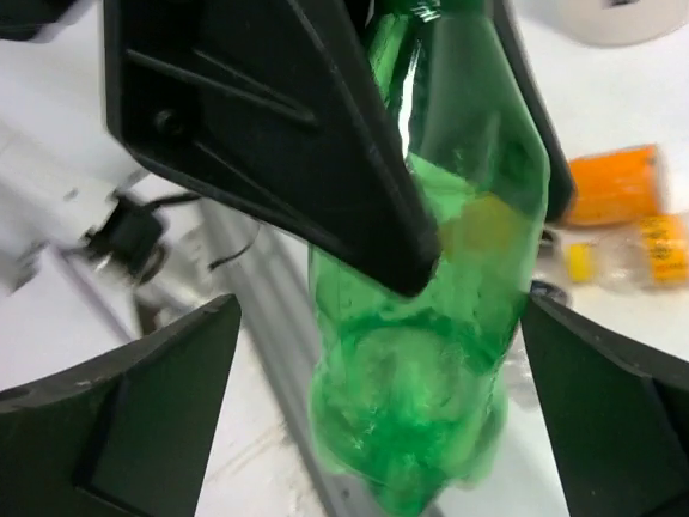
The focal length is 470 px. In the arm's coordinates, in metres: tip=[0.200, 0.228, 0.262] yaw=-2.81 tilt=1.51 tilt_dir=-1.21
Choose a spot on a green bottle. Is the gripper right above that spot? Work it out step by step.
Green bottle: at (409, 402)
Where the gripper would land: (512, 473)
Offset right in the image ~ 0.008 m, after correcting for the viewing angle (in raw pixels, the point is left of the landing spot)
Offset up in the image ~ -0.031 m, after correcting for the viewing angle (in raw pixels, the point is above the landing spot)
Image right, in the arm's axes = (cos(yaw), sin(yaw)) = (cos(-2.81), sin(-2.81)) = (-0.946, -0.326)
Image up, in the arm's axes = (-sin(yaw), cos(yaw)) = (0.326, -0.946)
Move = offset right * image right + offset up * image up = 0.008 * (-0.946, -0.326) + (-0.031) * (0.326, -0.946) = (-0.018, 0.027) m
Target = tip + move = (0.200, 0.228) + (-0.018, 0.027) = (0.182, 0.255) m
Distance to move = sqrt((-0.018)**2 + 0.027**2) = 0.032 m
Lined up (within 0.02 m)? 0.032 >= 0.02, so no
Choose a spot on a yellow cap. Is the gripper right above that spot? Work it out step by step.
Yellow cap: at (579, 262)
Where the gripper would land: (512, 473)
Offset right in the image ~ 0.086 m
Offset up in the image ~ 0.149 m
Image right, in the arm's axes = (cos(yaw), sin(yaw)) = (cos(-2.81), sin(-2.81)) = (-0.946, -0.326)
Image up, in the arm's axes = (-sin(yaw), cos(yaw)) = (0.326, -0.946)
Move = offset right * image right + offset up * image up = 0.086 * (-0.946, -0.326) + 0.149 * (0.326, -0.946) = (-0.033, -0.169) m
Target = tip + move = (0.200, 0.228) + (-0.033, -0.169) = (0.167, 0.059) m
Distance to move = sqrt((-0.033)**2 + (-0.169)**2) = 0.172 m
Lined up (within 0.02 m)? 0.172 >= 0.02, so no
